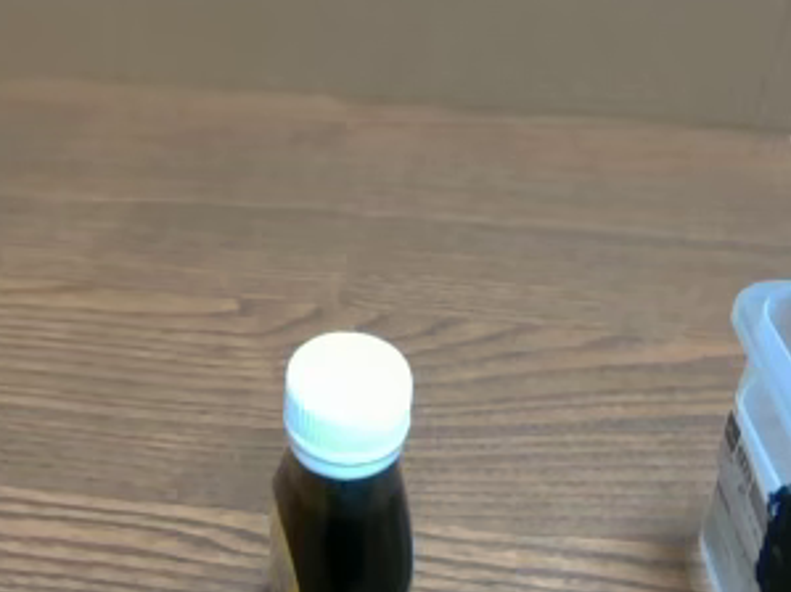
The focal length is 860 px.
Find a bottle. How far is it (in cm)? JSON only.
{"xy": [337, 514], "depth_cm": 19.5}
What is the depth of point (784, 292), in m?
0.262
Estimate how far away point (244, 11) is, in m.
0.588
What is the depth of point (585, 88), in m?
0.597
